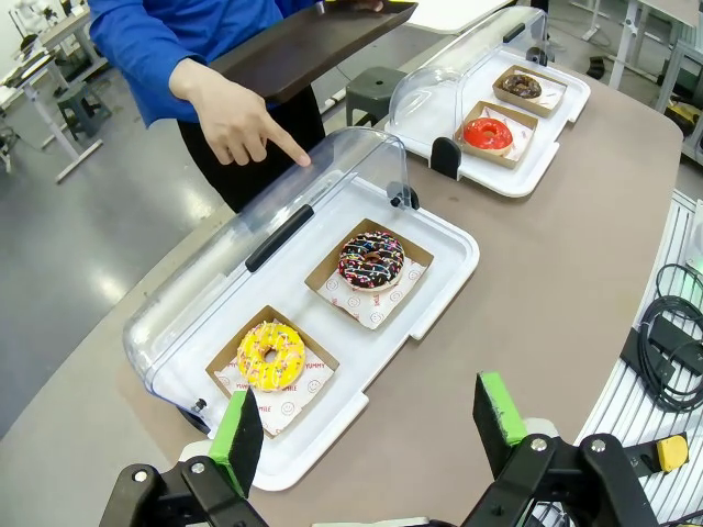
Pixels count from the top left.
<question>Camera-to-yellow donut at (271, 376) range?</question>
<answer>Approximately 495 mm</answer>
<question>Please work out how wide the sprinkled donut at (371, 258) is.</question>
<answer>Approximately 90 mm</answer>
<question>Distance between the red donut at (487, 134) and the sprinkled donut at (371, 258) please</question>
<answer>Approximately 334 mm</answer>
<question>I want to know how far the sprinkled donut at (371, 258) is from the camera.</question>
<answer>Approximately 563 mm</answer>
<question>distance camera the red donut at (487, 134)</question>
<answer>Approximately 667 mm</answer>
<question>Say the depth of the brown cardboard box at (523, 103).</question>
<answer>Approximately 723 mm</answer>
